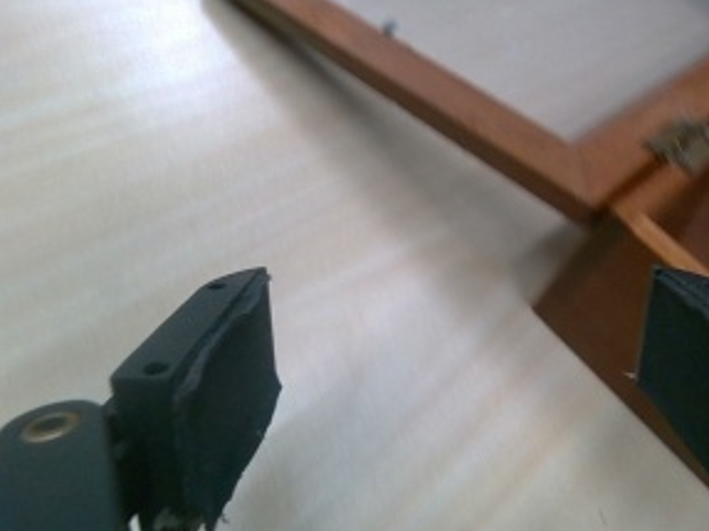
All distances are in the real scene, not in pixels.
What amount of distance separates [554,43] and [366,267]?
16.0 cm

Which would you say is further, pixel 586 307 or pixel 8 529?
pixel 586 307

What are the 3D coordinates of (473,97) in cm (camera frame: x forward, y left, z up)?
(15.8, -3.6, 5.0)

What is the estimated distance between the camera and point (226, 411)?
77 millimetres

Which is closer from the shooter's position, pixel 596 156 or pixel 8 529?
pixel 8 529

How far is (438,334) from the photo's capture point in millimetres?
163

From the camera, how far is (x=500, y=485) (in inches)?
5.56

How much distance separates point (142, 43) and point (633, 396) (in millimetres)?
214

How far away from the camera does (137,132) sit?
18.9 cm

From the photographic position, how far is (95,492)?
5.5cm

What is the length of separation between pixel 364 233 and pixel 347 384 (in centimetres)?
5.2

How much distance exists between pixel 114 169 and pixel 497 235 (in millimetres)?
129

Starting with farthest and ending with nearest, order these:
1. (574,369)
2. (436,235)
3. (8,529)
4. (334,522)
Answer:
(436,235)
(574,369)
(334,522)
(8,529)

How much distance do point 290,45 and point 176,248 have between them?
0.342 ft

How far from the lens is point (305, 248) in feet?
0.57

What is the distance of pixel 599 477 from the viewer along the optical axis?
5.69 inches

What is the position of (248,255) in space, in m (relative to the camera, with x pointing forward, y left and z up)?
(0.170, 0.032, 0.003)

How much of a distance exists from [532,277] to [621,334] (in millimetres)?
40

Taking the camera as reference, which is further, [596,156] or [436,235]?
[436,235]

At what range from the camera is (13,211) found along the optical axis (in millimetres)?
168

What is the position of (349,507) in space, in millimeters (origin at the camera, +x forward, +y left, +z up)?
(136, 1, -61)

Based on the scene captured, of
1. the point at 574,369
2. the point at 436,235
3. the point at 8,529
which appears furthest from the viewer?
the point at 436,235

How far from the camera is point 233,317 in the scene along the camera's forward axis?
80 millimetres
